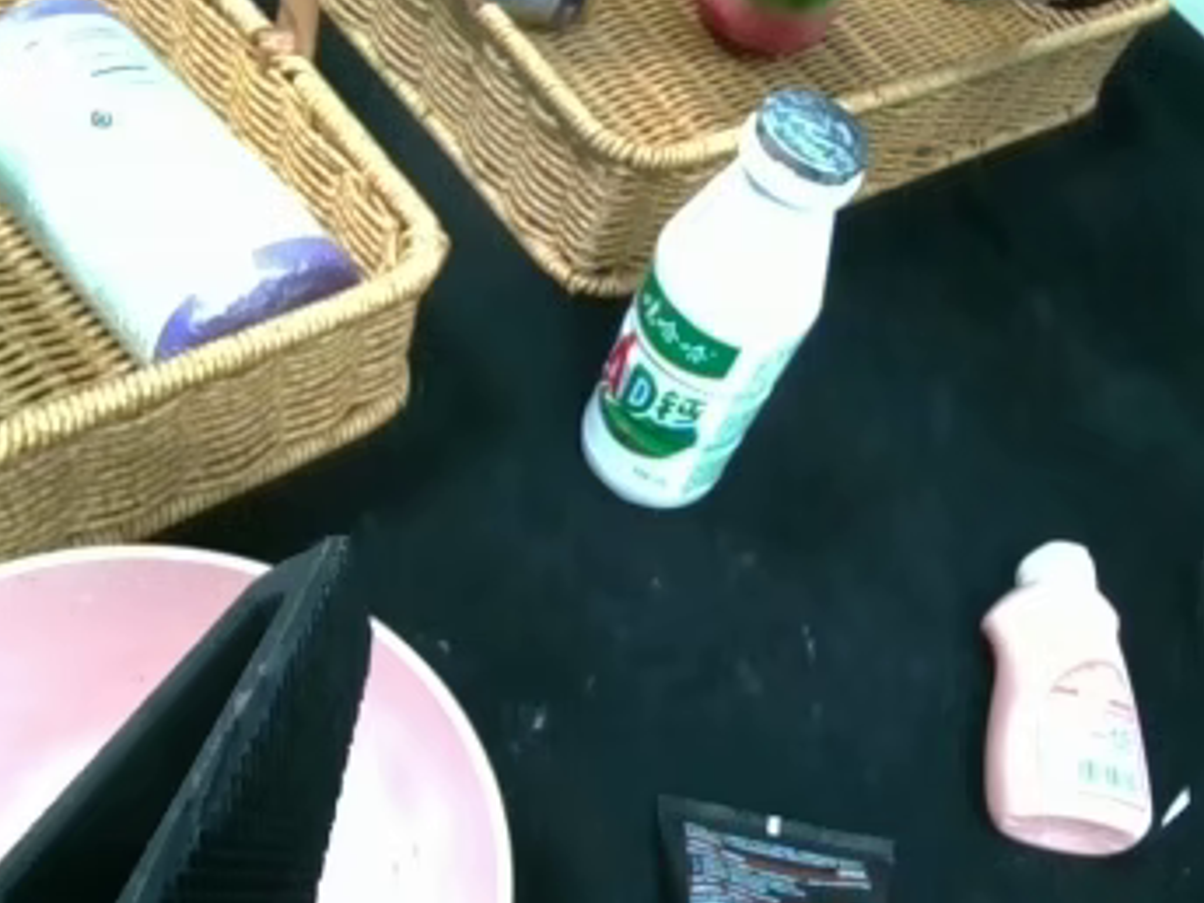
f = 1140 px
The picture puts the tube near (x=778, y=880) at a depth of 32.3 cm.
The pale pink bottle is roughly 4.9 cm across.
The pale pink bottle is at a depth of 35.8 cm.
